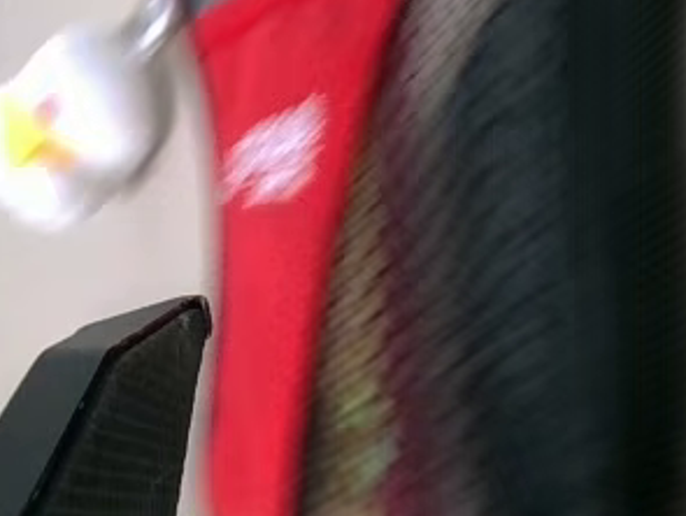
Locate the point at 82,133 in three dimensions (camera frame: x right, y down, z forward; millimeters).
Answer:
(-78, -37, 280)

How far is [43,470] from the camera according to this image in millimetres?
66

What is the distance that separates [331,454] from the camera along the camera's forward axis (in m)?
0.151

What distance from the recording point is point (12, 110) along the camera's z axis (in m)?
0.288

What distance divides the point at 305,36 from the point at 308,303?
45mm

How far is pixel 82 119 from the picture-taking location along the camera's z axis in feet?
0.911

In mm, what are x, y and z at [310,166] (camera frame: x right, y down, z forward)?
(-5, -15, 152)

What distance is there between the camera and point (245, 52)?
178 mm

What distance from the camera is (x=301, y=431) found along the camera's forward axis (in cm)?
15.6

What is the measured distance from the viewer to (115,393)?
77 mm

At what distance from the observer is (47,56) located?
273 mm

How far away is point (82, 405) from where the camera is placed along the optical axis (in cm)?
7.3

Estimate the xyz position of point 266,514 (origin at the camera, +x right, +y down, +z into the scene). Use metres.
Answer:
(-0.013, 0.046, 0.166)
